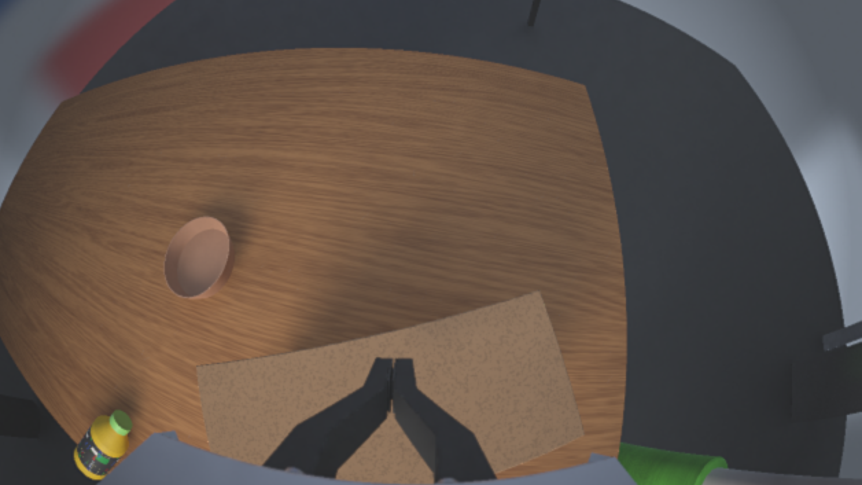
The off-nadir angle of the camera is 25 deg.
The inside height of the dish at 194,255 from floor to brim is 2.1 cm.
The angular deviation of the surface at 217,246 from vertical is 90 deg.
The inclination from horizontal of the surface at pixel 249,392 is 0 deg.
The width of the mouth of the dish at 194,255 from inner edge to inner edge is 10.3 cm.
